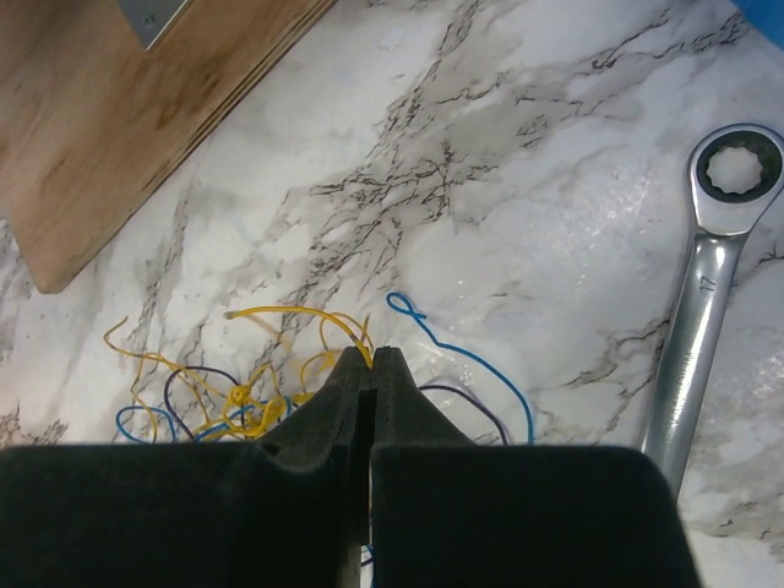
In this wrist-cam shot, is the wooden board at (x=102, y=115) right of the fingers?

no

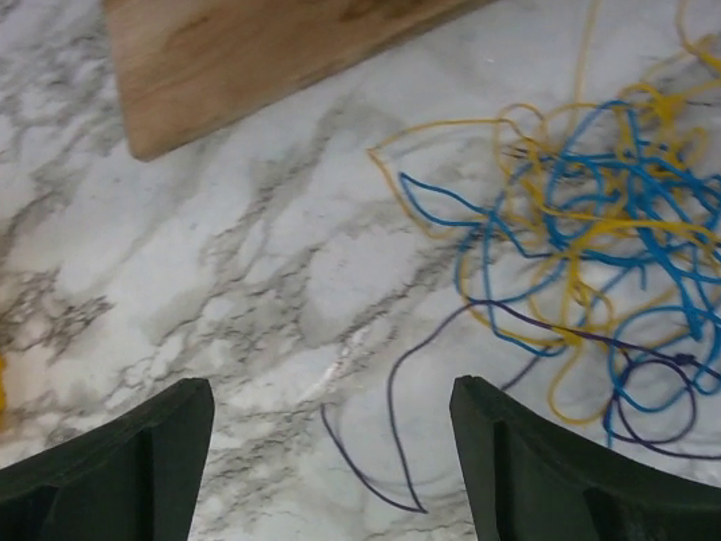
In this wrist-cam shot, is the wooden board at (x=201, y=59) right of the fingers?

no

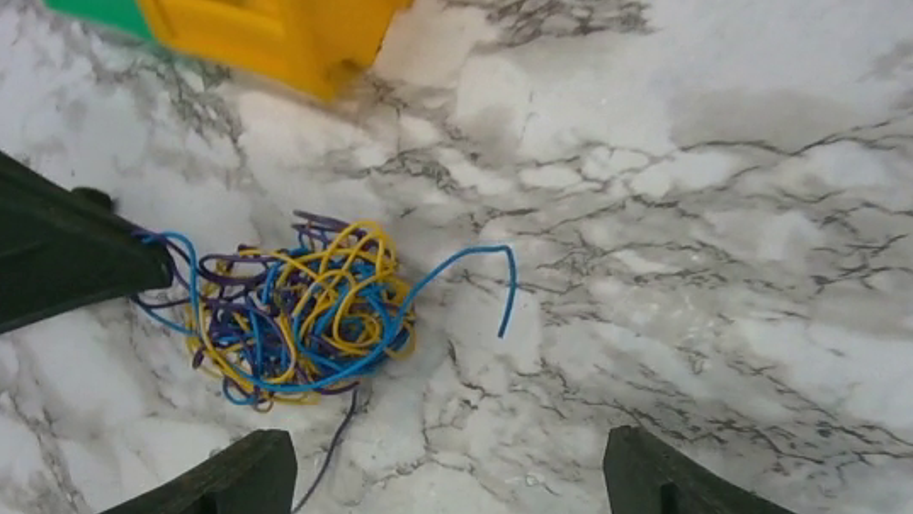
In this wrist-cam shot, is the yellow bin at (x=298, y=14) right of the fingers?

no

